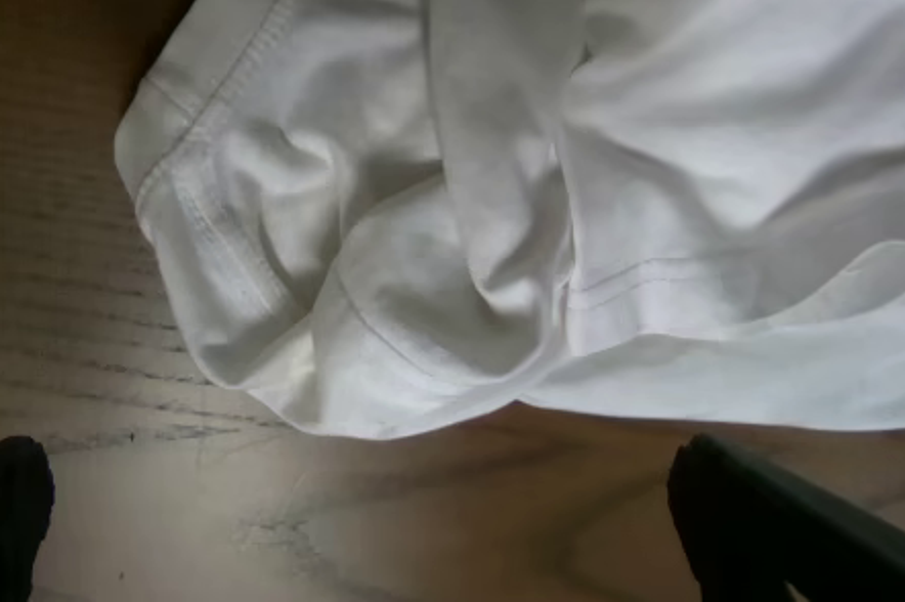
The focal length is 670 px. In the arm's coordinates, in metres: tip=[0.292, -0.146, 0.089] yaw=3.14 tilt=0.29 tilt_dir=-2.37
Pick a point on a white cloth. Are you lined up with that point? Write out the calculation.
White cloth: pixel (566, 138)
Where the gripper would land: (287, 265)
Gap right in the picture ≈ 0.074 m
Gap up in the picture ≈ 0.037 m
Picture right, in the arm's axes = (cos(yaw), sin(yaw)) = (cos(3.14), sin(3.14)) = (-1.000, 0.002)
Picture up, in the arm's axes = (-sin(yaw), cos(yaw)) = (-0.002, -1.000)
Move = gap right · picture right + gap up · picture up = 0.074 · (-1.000, 0.002) + 0.037 · (-0.002, -1.000) = (-0.074, -0.037) m
Target = tip + move = (0.292, -0.146) + (-0.074, -0.037) = (0.218, -0.183) m
Length of the move = √((-0.074)² + (-0.037)²) = 0.083 m
Lined up (within 0.02 m)? 0.083 ≥ 0.02, so no
